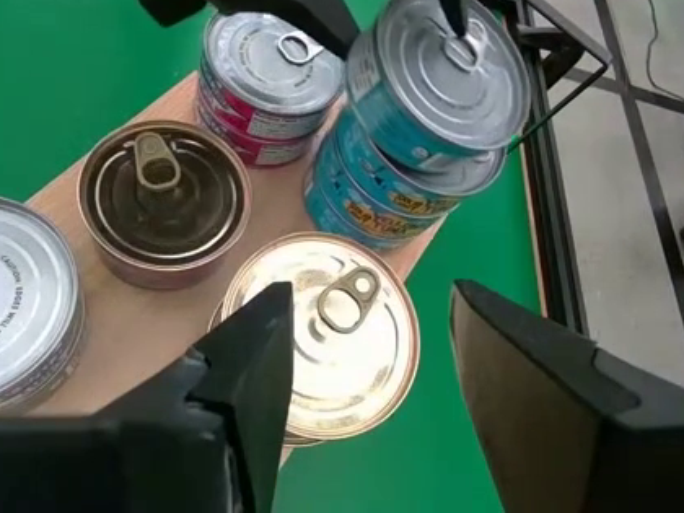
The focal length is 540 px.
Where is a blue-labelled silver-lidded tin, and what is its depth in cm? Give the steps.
Pixel: (437, 83)
Opposite edges: (373, 30), (508, 139)
Size in the image = sqrt((508 - 373)**2 + (139 - 30)**2) = 174 px
True size ~ 7.9 cm
Depth = focal length * true size / size in the image = 540 * 7.9 / 174 = 24.5 cm
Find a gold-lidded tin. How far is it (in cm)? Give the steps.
Pixel: (162, 184)
Opposite edges: (78, 204), (249, 204)
Size in the image = 249 - 78 = 171 px
True size ~ 8.1 cm
Depth = focal length * true size / size in the image = 540 * 8.1 / 171 = 25.6 cm
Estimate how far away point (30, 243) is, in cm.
22.0
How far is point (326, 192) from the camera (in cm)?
31.2
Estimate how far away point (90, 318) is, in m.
0.28
